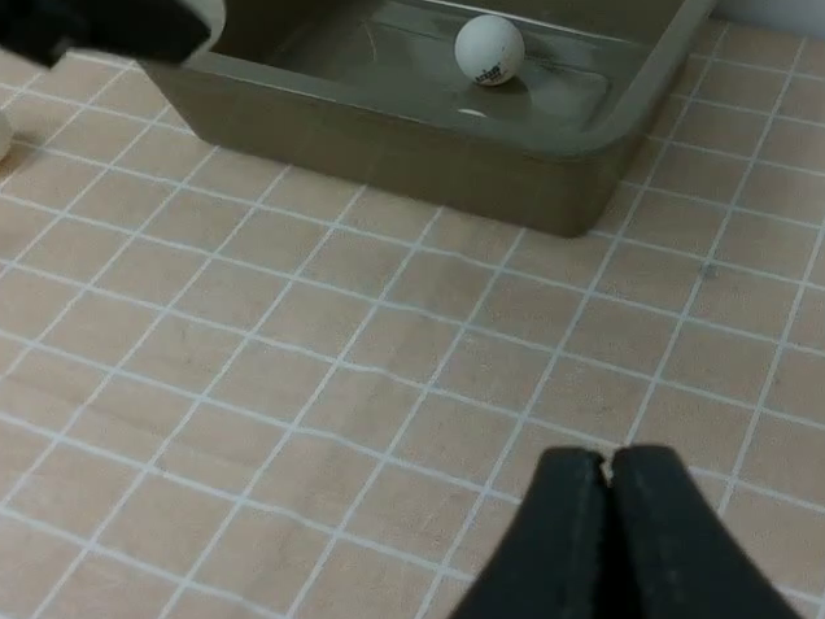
[request] I need the width of the table tennis ball at pixel (488,47). (in cm) Answer in a sentence.
[reply] The width across the table tennis ball at pixel (488,47) works out to 3.9 cm.
[request] the depth at the table tennis ball at pixel (488,47) in cm? Answer in a sentence.
[reply] In this image, the depth of the table tennis ball at pixel (488,47) is roughly 66.0 cm.
